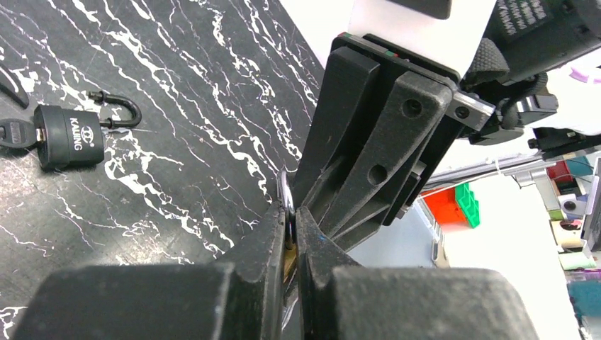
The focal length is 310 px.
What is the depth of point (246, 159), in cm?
47.5
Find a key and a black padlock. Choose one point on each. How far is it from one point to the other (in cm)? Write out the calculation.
Key: pixel (18, 130), depth ~ 26.2 cm
Black padlock: pixel (71, 139), depth ~ 28.4 cm
Difference in the image plane ~ 3.2 cm
Depth difference = 28.4 - 26.2 = 2.2 cm
Distance = sqrt(difference in the image plane**2 + depth difference**2) = sqrt(3.2**2 + 2.2**2) = 3.9 cm
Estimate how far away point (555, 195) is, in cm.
77.8
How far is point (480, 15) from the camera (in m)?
0.12
